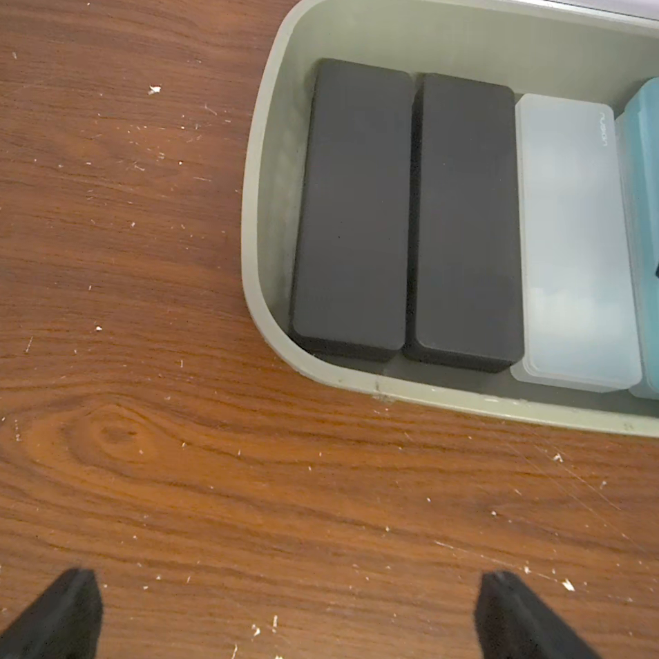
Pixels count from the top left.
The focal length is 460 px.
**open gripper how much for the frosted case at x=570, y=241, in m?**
Approximately 0.071 metres.

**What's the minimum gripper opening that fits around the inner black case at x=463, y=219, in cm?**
Approximately 6.9 centimetres.

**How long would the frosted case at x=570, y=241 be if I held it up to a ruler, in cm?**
Approximately 19.3 centimetres.

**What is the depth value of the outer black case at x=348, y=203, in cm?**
Approximately 29.7 centimetres.

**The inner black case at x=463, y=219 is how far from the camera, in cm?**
Approximately 30.1 centimetres.

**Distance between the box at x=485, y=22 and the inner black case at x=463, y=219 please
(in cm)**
Approximately 13.5 centimetres.

